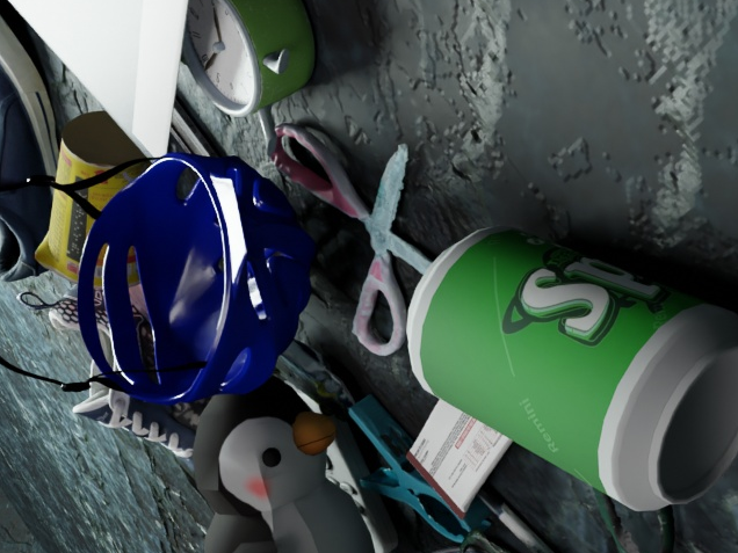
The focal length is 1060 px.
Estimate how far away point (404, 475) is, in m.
0.70
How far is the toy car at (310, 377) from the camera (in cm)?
76.4
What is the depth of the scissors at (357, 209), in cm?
62.7
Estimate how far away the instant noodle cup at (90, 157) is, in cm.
83.0
